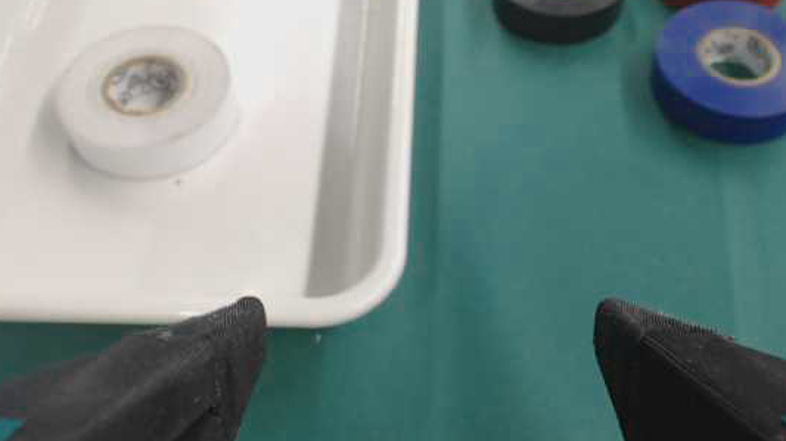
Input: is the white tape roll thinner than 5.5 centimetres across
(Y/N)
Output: N
